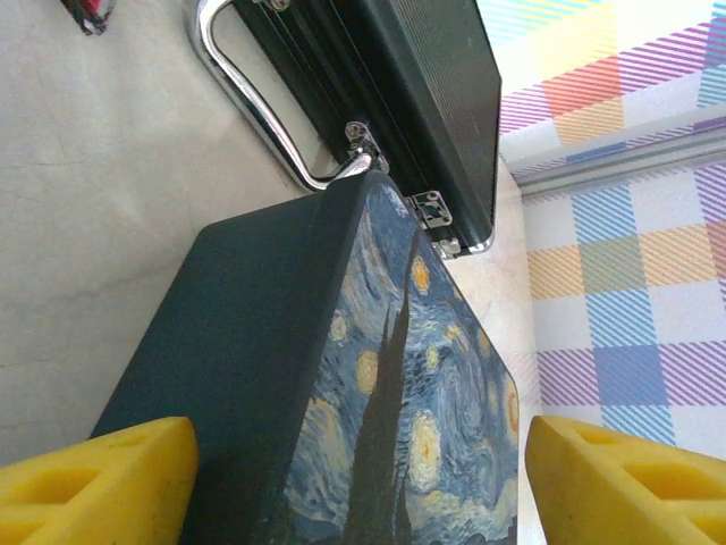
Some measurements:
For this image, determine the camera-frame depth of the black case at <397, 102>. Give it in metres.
0.208 metres
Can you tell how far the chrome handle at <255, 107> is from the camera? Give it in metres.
0.191 metres
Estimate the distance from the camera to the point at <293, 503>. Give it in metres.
0.083 metres
